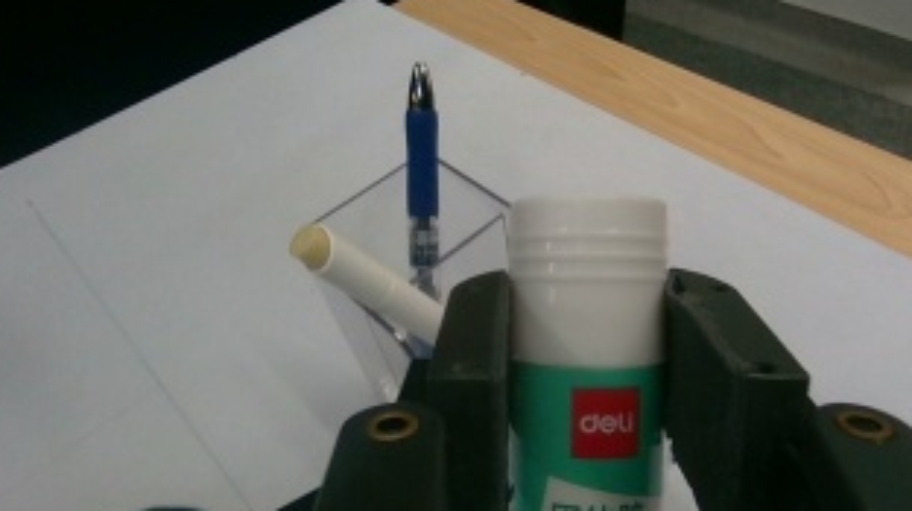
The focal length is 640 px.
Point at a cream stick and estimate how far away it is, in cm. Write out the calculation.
Position in the image: (363, 287)
Edge pixels: (355, 302), (381, 263)
Apparent size = √((381 - 355)² + (302 - 263)²) = 47 px
Physical size ≈ 1.4 cm
Depth = focal length × physical size / apparent size = 640 × 1.4 / 47 = 19.1 cm
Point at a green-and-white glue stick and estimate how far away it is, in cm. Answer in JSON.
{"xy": [586, 421], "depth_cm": 8.3}
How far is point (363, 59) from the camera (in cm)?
48.1
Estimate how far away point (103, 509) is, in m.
0.266
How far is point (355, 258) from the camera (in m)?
0.177
